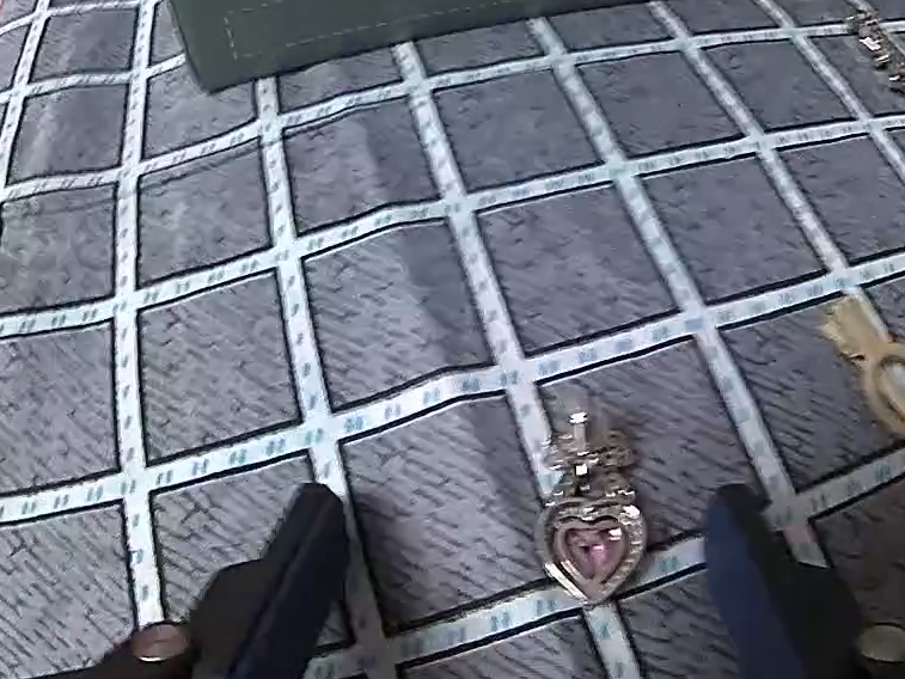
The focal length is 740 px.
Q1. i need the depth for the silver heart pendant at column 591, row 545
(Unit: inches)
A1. About 4.8 in from the camera.

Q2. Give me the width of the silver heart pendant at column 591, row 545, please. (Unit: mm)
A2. It measures about 18 mm.

